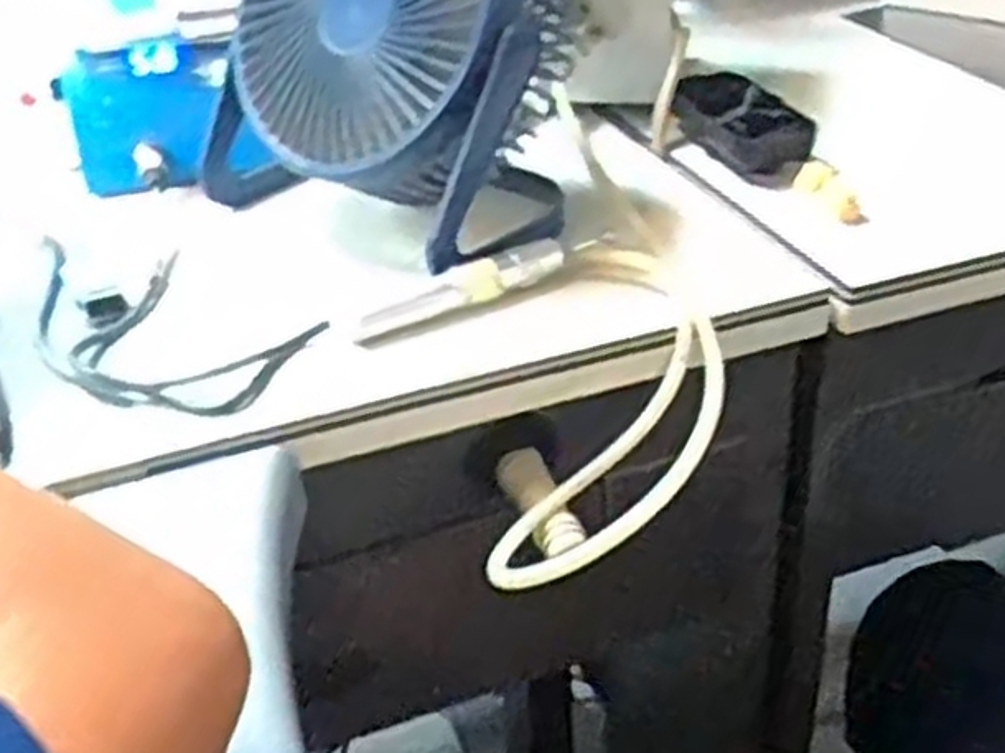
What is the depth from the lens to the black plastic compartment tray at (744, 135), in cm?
70.9
